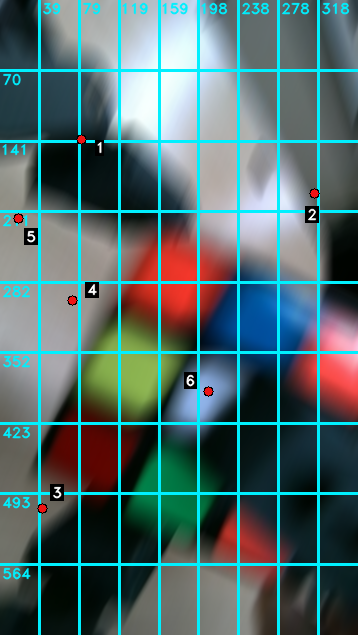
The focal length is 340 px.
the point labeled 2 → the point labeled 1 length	195.6 centimetres.
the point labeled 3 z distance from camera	15.1 centimetres.
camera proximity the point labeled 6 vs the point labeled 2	The point labeled 6.
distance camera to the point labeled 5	16.5 centimetres.
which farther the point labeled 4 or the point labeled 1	The point labeled 4.
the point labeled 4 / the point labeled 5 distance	4.9 centimetres.
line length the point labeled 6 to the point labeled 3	11.8 centimetres.
